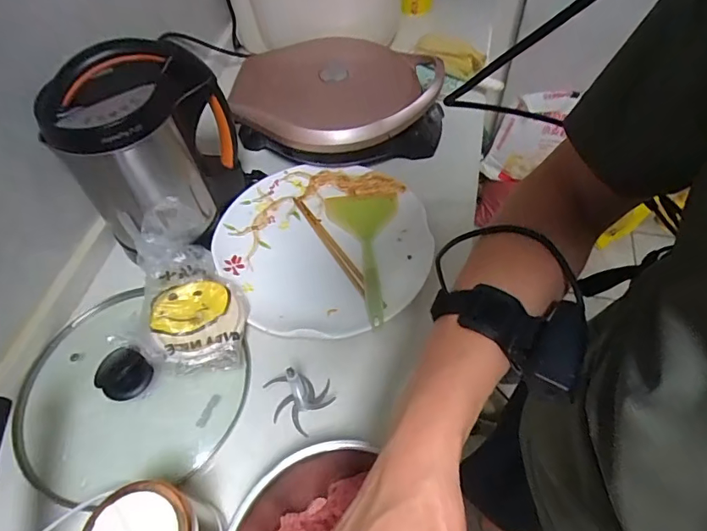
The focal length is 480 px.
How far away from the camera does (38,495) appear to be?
1.857 feet

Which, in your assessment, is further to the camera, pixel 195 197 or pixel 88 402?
pixel 195 197

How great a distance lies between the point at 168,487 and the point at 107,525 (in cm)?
5.3

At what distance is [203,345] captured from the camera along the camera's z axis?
603mm

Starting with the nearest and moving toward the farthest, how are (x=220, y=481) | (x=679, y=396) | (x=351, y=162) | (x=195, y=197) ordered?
1. (x=679, y=396)
2. (x=220, y=481)
3. (x=195, y=197)
4. (x=351, y=162)

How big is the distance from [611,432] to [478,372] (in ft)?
0.30

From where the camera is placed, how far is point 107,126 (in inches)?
21.41

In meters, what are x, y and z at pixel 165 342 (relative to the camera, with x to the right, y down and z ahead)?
(-0.228, 0.094, 0.597)

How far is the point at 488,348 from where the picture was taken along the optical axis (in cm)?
32.3

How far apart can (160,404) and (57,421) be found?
12.7cm

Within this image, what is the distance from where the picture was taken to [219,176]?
2.461 ft

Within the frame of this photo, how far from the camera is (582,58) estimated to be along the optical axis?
1363mm

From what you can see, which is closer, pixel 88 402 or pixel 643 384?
pixel 643 384

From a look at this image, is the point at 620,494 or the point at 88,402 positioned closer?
the point at 620,494

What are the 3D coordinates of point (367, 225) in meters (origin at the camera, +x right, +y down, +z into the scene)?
(0.023, -0.063, 0.755)

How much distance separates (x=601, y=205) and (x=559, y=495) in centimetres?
23.7

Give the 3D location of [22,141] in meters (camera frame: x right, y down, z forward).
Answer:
(-0.422, -0.159, 0.625)

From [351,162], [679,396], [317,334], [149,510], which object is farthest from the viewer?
[351,162]

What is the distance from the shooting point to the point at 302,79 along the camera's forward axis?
3.107 feet

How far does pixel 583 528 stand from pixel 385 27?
1.03 m

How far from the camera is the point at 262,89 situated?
37.10 inches

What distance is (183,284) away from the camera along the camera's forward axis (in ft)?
2.11

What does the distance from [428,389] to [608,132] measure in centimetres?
21.2
